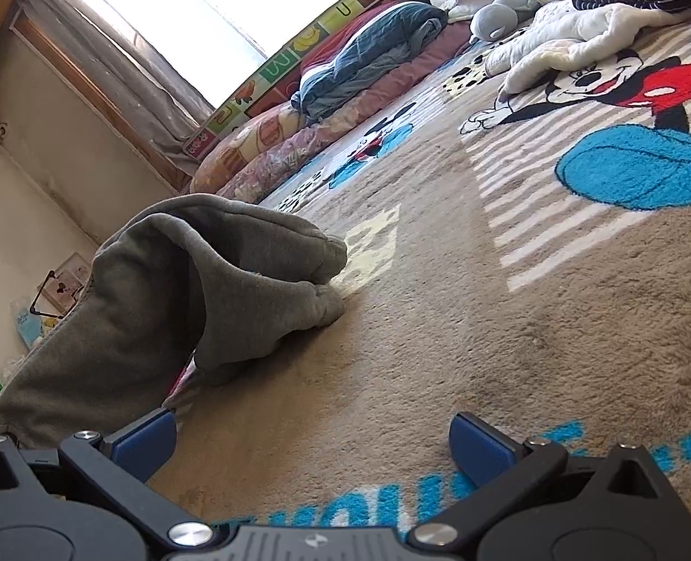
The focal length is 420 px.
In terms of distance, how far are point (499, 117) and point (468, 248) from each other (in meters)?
0.225

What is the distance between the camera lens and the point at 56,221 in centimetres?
207.8

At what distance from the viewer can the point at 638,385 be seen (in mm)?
107

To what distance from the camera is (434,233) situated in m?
0.305

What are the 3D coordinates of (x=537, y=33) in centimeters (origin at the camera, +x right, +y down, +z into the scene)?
(25.4, -32.5, 43.4)

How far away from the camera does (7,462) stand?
5.8 cm

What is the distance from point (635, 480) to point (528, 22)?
3.272ft

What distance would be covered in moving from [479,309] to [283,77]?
1.694m

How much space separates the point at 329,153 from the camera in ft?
3.711

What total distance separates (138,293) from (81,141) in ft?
7.321

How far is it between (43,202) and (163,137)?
1055 mm

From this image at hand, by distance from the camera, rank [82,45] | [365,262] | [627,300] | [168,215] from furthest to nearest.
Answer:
[82,45]
[365,262]
[168,215]
[627,300]

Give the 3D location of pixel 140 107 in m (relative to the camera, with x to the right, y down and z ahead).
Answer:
(-0.926, -0.823, 1.656)

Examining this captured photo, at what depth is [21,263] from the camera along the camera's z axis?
176.5 cm

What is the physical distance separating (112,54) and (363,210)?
1790 millimetres

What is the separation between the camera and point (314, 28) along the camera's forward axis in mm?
1480

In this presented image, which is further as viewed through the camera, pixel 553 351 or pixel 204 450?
pixel 204 450

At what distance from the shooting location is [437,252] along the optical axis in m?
0.274

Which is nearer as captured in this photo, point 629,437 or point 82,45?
point 629,437

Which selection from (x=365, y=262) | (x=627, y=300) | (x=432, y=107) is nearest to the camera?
(x=627, y=300)

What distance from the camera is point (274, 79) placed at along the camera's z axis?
63.76 inches

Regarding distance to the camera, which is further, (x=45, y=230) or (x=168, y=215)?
(x=45, y=230)

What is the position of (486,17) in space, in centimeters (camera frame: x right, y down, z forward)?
(33.4, -61.1, 78.9)
